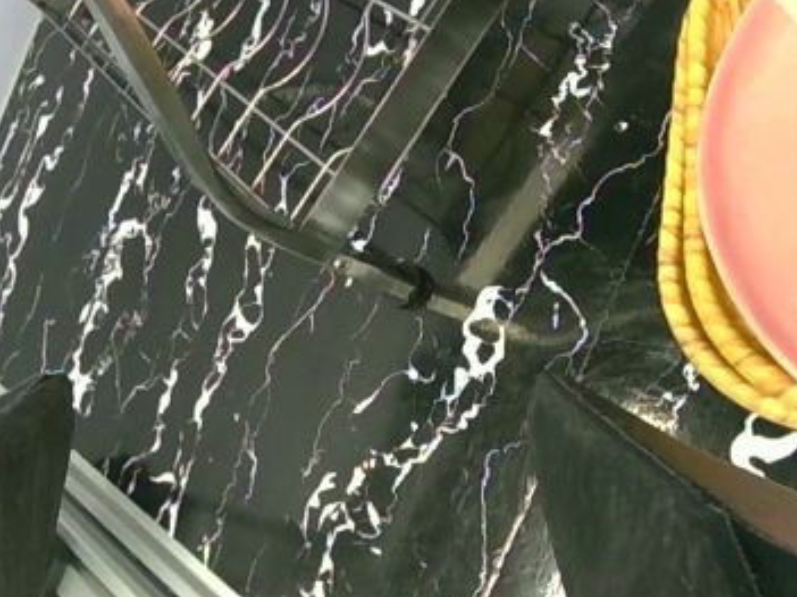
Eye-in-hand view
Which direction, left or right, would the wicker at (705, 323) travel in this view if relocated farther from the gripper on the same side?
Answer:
right
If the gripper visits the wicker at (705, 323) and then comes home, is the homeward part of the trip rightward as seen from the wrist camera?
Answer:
no
